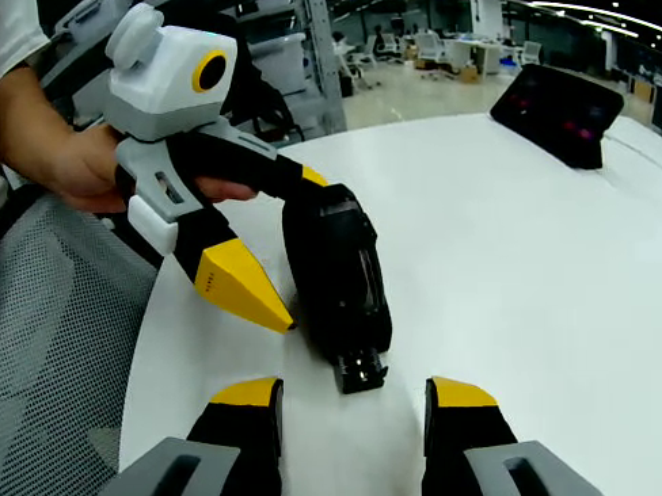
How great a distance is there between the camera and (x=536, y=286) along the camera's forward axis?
6.82 inches

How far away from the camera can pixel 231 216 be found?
333 mm

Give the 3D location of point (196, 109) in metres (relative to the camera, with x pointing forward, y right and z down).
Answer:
(0.141, -0.081, -0.080)

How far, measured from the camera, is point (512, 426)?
0.371 ft

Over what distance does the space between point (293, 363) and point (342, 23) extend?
577.1cm

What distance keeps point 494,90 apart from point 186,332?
4.067m

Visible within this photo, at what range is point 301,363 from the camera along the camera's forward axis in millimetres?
174

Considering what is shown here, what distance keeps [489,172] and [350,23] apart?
5586mm

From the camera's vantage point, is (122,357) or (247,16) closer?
(122,357)

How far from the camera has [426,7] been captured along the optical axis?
3781 millimetres

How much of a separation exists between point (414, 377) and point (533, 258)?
0.140 meters

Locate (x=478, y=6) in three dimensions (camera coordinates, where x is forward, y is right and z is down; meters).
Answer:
(3.111, 2.433, -4.171)

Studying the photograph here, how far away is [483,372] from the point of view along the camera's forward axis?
0.142m

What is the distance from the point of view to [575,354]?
0.127 meters

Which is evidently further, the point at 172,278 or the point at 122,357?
the point at 172,278

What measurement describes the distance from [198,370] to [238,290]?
0.116 m

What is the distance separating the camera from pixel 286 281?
0.234 meters

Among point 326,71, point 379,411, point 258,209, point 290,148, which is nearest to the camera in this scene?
point 379,411

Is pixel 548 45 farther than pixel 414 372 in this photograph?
Yes

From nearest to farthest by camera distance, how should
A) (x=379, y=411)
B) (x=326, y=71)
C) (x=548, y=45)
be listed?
(x=379, y=411)
(x=326, y=71)
(x=548, y=45)

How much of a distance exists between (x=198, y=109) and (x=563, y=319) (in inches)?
10.83

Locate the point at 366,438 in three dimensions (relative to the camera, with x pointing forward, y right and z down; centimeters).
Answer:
(13.1, 1.7, 10.5)

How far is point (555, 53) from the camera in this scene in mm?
2999
